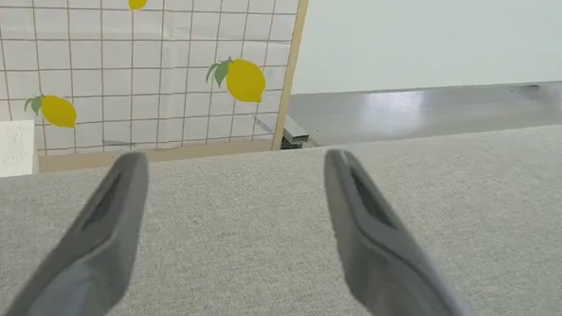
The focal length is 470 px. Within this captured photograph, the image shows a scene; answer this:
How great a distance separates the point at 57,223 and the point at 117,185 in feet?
0.592

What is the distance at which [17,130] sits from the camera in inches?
27.58

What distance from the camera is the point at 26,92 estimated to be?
0.696 metres

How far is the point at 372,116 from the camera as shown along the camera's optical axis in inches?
51.34

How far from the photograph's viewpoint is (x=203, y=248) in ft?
0.809

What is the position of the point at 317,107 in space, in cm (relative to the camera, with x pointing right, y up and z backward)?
(9.7, 13.8, -125.6)

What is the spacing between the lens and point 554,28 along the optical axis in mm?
1417

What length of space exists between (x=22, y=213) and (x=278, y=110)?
70.9 centimetres

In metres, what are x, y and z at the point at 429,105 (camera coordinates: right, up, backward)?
(0.439, 0.160, -1.440)

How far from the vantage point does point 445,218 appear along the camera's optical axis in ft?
1.015

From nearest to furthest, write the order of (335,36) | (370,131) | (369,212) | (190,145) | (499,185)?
(369,212) < (499,185) < (190,145) < (335,36) < (370,131)

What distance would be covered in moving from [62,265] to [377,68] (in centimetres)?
119.5

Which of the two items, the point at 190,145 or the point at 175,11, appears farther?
the point at 190,145

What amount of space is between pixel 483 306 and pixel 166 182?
192 mm

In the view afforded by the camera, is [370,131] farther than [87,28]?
Yes

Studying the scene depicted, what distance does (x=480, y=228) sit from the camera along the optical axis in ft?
1.005

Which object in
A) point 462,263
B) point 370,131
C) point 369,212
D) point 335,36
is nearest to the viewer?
point 369,212

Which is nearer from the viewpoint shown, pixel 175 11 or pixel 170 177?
pixel 170 177

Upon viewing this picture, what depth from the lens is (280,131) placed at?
960 mm

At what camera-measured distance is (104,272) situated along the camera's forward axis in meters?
0.078

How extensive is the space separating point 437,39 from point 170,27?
0.774 metres

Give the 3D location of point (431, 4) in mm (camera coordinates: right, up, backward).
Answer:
(366, 380, -1168)

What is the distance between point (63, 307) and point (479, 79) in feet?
4.876
